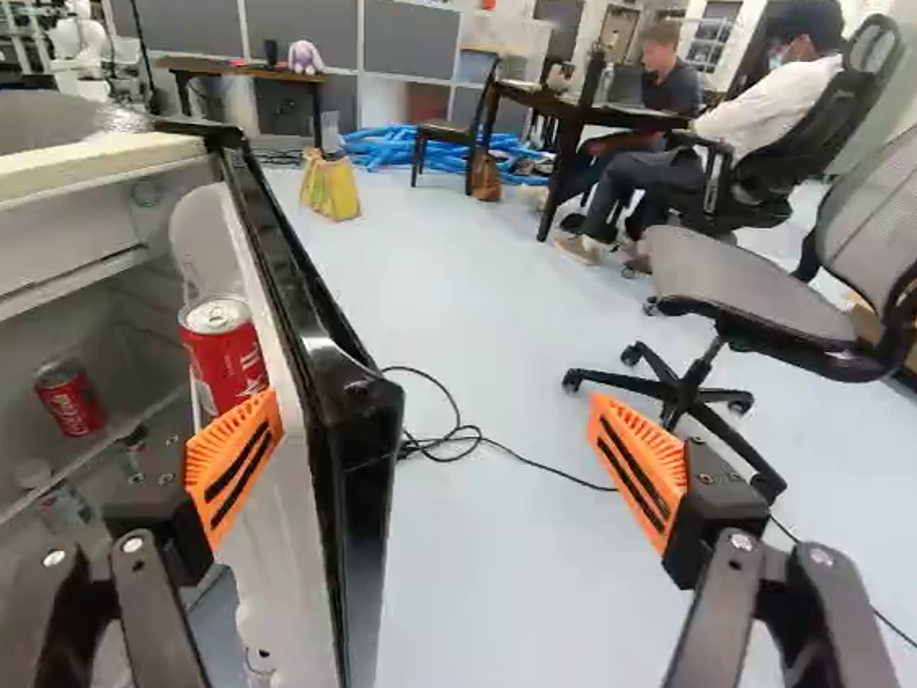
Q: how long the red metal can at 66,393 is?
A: 11.0 centimetres
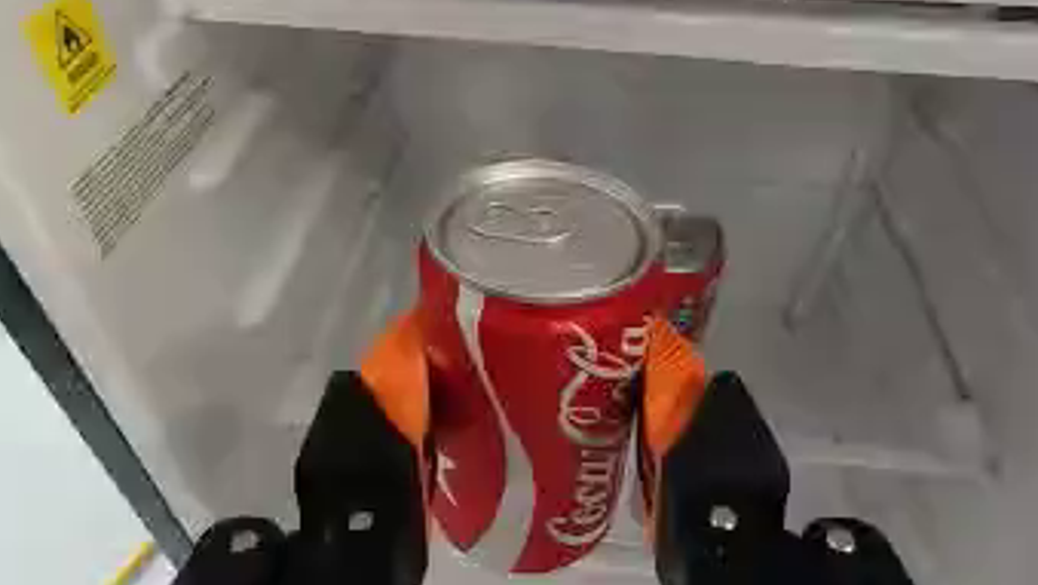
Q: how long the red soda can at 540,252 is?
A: 11.3 centimetres
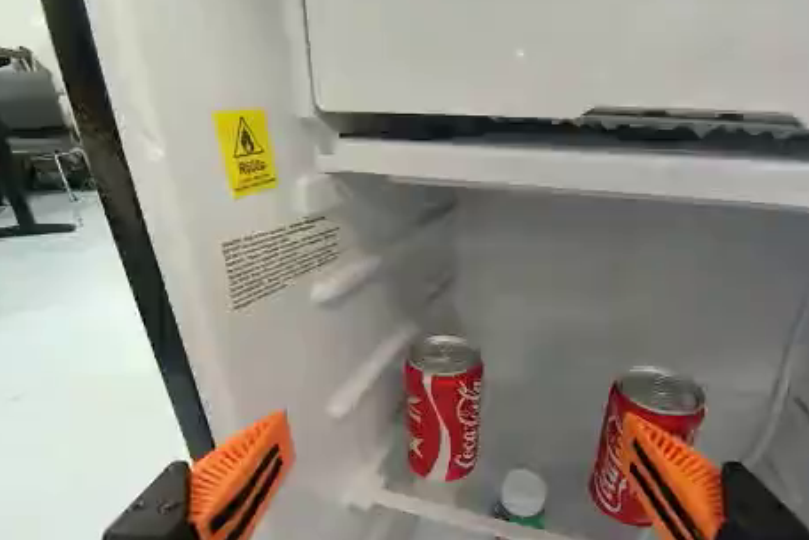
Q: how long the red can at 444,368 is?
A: 11.0 centimetres
